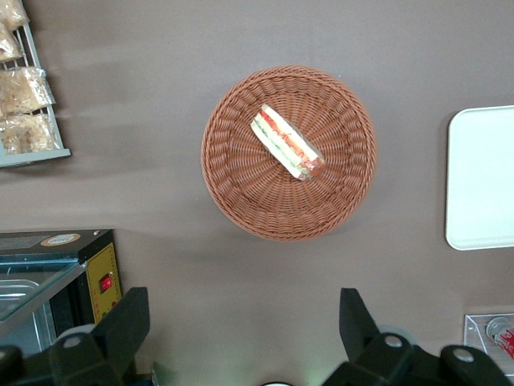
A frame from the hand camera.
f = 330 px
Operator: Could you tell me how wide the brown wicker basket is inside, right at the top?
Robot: 0.274 metres.
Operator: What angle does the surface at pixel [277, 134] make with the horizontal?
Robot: 43 degrees.
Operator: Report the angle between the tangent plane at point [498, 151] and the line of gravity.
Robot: 90 degrees.
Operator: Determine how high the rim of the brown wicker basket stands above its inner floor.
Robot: 0.045 metres.
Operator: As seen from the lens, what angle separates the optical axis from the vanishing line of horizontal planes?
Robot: 77 degrees.
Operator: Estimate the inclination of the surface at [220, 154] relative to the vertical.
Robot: 37 degrees.
